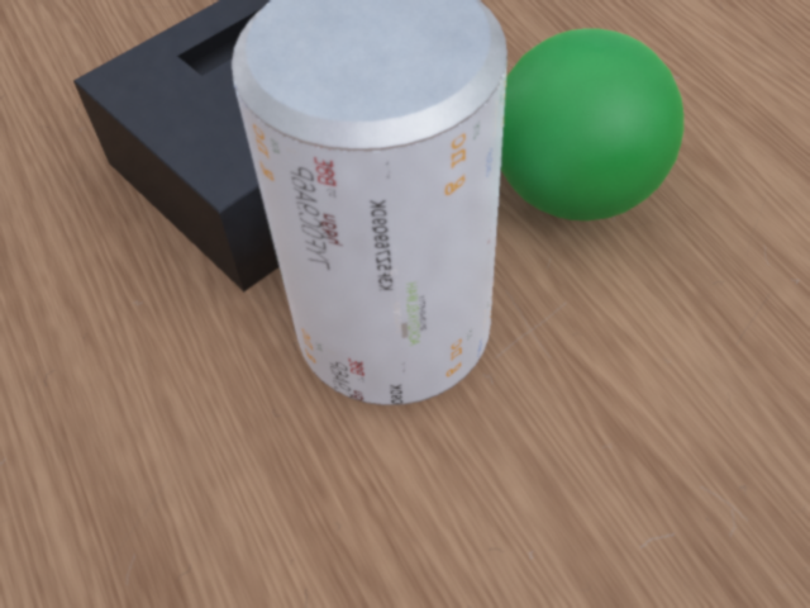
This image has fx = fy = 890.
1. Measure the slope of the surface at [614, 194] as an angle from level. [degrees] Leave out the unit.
90
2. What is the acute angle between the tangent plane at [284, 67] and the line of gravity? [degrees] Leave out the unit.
90
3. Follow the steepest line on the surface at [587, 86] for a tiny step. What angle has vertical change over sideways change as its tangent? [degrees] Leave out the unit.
23
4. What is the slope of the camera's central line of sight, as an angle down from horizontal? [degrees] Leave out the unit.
54
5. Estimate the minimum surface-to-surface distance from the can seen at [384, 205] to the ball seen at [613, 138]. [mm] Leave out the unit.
26
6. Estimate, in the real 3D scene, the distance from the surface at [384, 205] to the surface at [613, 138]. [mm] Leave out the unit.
108
